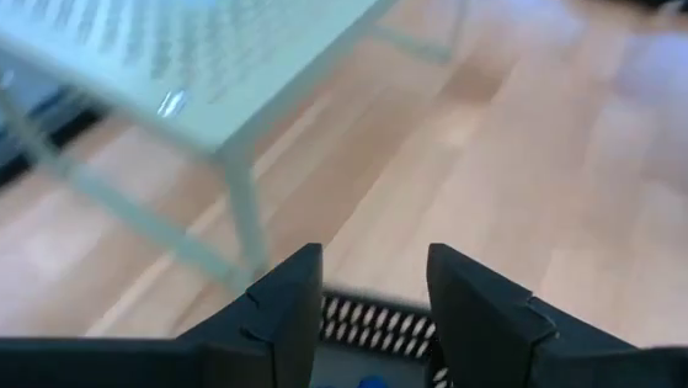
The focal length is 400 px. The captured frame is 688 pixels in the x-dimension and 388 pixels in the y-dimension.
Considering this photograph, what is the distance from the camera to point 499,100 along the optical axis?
383mm

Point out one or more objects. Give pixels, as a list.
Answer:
- black mesh tray (371, 324)

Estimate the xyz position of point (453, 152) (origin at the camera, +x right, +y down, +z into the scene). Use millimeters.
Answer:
(94, -36, 343)

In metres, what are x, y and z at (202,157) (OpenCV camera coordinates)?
(-0.051, -0.013, 0.142)

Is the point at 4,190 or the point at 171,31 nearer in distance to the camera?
the point at 171,31

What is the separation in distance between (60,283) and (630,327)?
14.84 inches

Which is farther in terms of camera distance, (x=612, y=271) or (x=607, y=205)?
(x=607, y=205)

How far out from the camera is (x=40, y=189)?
0.305 meters

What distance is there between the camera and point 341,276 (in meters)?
0.273

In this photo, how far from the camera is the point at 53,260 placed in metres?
0.271

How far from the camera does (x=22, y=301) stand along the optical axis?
254 mm

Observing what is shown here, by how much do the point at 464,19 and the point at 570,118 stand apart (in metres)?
0.177

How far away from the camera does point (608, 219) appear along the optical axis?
308mm

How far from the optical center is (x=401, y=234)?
29.4 centimetres

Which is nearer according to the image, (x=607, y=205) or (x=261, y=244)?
(x=261, y=244)

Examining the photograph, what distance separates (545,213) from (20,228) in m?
0.394

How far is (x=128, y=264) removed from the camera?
10.71 inches
